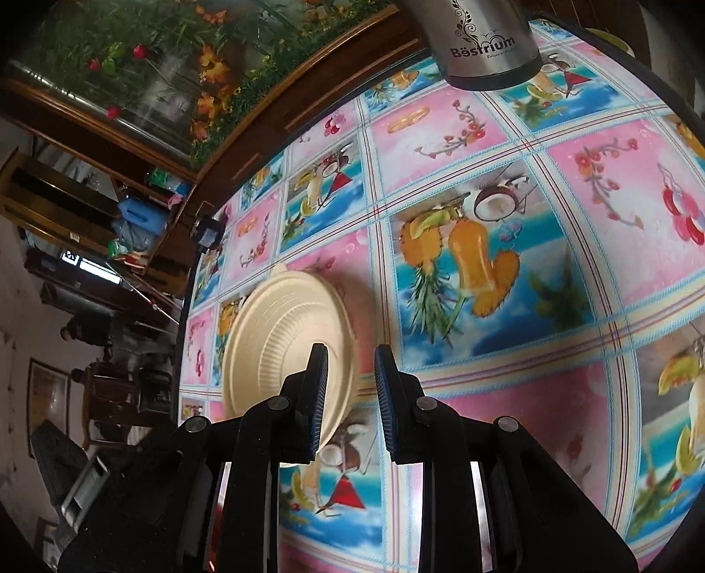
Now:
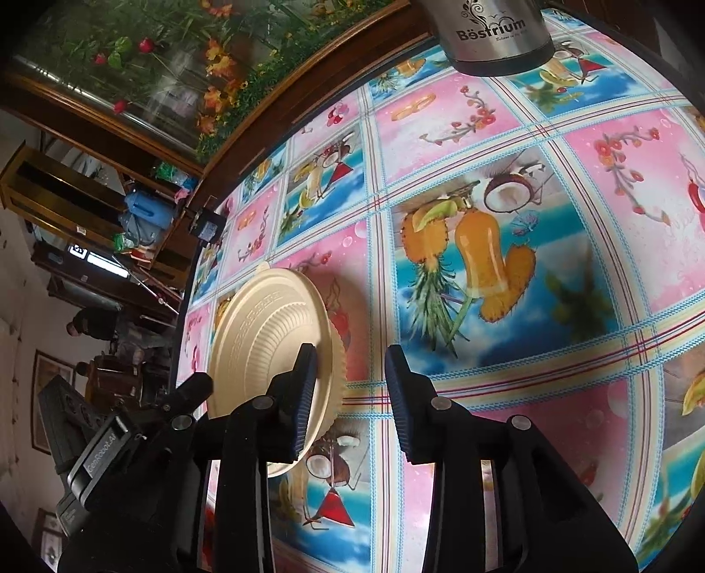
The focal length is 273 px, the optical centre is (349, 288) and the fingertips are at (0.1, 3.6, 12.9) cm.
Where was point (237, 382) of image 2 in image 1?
[252, 383]
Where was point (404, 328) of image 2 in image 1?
[405, 325]
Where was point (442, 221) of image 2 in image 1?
[437, 229]
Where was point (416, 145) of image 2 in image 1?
[412, 157]
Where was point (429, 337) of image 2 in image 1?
[428, 332]
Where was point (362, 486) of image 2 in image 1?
[373, 470]
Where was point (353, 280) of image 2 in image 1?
[357, 284]
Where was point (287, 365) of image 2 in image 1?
[299, 365]
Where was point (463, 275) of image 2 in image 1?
[456, 277]
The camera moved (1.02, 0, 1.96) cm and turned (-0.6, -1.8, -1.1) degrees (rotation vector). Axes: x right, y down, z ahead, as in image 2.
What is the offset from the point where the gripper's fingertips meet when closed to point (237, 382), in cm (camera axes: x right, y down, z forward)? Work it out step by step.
Same point in image 1: (252, 383)
Lens distortion: too large to triangulate
Depth ~ 20.7 cm
Right of the camera ~ -9.5 cm
Down from the camera ~ 8.0 cm
Offset = (right, down, depth) - fingertips = (-9.5, 8.0, 20.7) - (0.1, 3.6, 12.9) = (-9.6, 4.4, 7.8) cm
If I closed now, would that point be between the fingertips? no
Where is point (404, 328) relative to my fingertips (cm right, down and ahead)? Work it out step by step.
Same point in image 1: (405, 325)
Lens distortion: small
With the camera's turn undone = (405, 325) rotated by (0.6, 1.8, 1.1) degrees = (413, 323)
Shift in x = 413 - 404 = 9 px, too small to triangulate
Depth ~ 15.7 cm
Right of the camera = (x - centre x) * depth / focal length = (404 - 349) * 15.7 / 273 = 3.2 cm
Down from the camera = (y - centre y) * depth / focal length = (328 - 288) * 15.7 / 273 = 2.3 cm
Offset = (right, down, depth) - fingertips = (3.2, 2.3, 15.7) - (0.1, 3.6, 12.9) = (3.1, -1.3, 2.8) cm
If I closed now, would that point be between the fingertips? no
